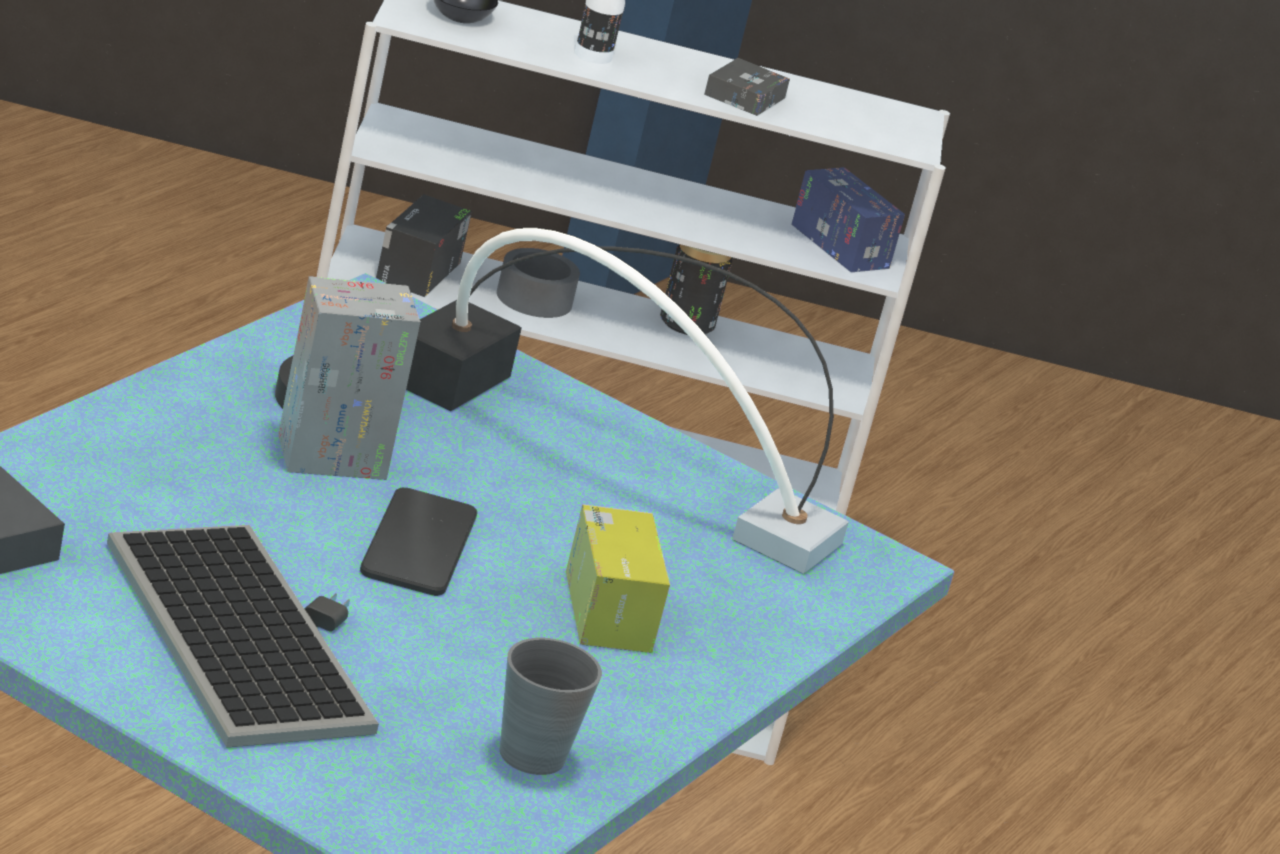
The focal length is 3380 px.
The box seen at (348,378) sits 3.0m from the camera.
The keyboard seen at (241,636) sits 2.8m from the camera.
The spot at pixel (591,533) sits 2.9m from the camera.
